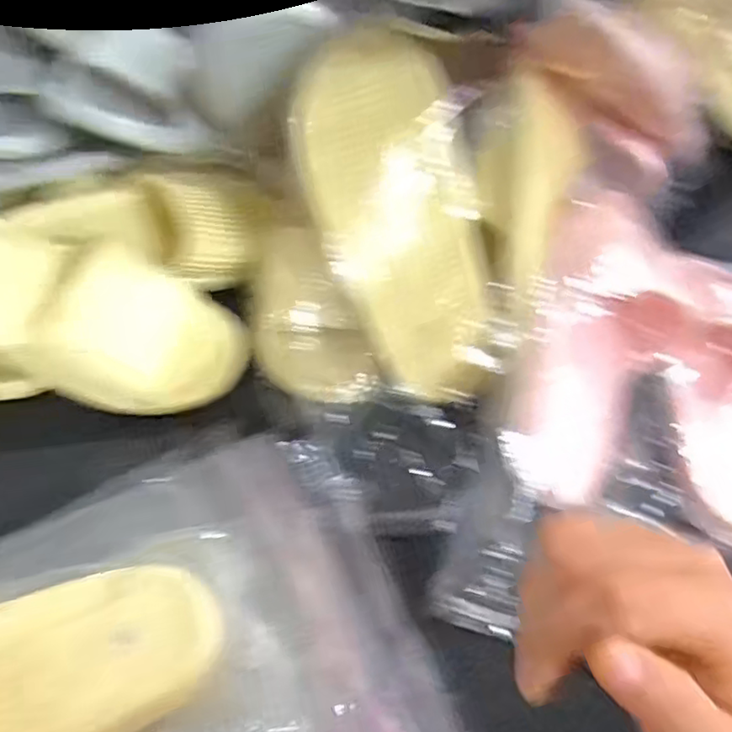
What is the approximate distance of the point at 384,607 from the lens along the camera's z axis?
1.265 feet

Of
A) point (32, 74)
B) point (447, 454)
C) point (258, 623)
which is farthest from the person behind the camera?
point (32, 74)

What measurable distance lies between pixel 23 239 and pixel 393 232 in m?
0.281

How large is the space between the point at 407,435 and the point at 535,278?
0.454 ft

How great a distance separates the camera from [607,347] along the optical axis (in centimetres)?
43.2

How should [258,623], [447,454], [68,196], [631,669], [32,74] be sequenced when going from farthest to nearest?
[68,196] > [32,74] > [447,454] > [258,623] > [631,669]

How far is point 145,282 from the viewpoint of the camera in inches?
17.82

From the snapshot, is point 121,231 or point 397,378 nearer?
point 397,378

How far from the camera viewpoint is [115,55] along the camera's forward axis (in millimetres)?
468

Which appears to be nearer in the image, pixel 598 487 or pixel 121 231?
pixel 598 487

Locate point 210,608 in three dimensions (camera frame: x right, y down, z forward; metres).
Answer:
(-0.090, 0.141, 0.374)

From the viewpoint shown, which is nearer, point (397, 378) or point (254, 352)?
point (397, 378)

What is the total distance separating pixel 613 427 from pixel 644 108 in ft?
0.858

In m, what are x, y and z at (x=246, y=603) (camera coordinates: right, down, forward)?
(-0.071, 0.140, 0.380)

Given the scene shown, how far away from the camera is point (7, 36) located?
46.4cm

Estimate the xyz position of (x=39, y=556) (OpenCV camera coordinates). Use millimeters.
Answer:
(-191, 112, 378)

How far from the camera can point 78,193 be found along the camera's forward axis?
20.89 inches

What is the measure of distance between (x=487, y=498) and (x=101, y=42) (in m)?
0.418

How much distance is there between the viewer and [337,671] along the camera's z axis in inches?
14.31

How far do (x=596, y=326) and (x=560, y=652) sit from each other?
0.273 meters

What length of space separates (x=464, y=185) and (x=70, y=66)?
0.299 meters

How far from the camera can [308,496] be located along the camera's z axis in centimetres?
42.2

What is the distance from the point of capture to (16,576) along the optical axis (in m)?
0.365
